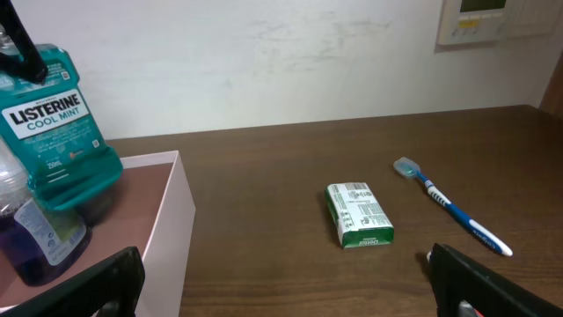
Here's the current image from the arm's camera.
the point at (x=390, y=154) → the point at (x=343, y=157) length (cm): 7.8
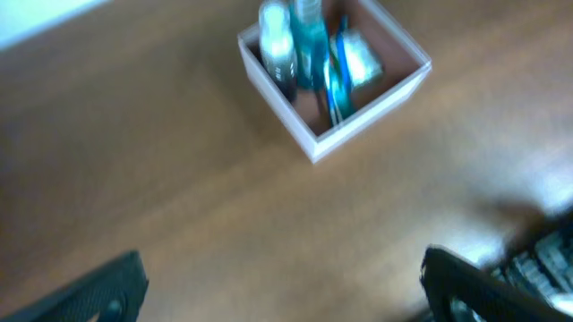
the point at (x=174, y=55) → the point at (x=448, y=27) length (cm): 48.7
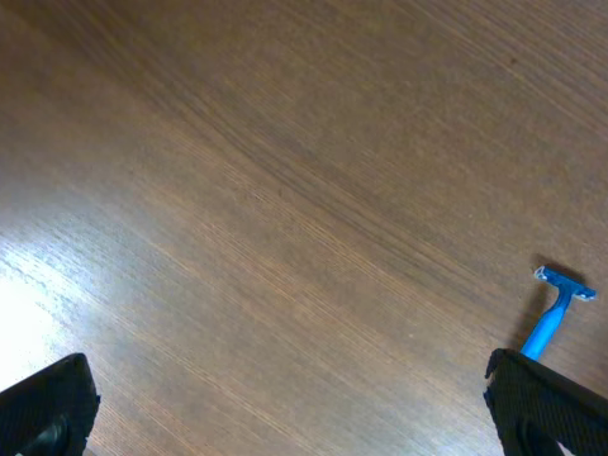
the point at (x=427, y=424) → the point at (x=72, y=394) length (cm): 32.0
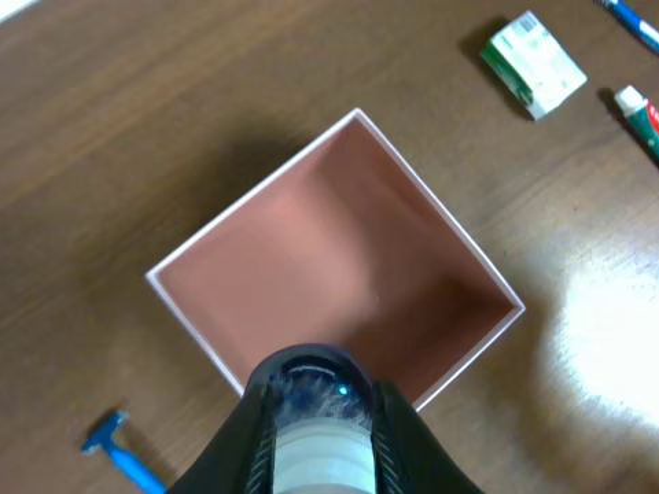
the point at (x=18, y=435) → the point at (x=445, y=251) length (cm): 39.2
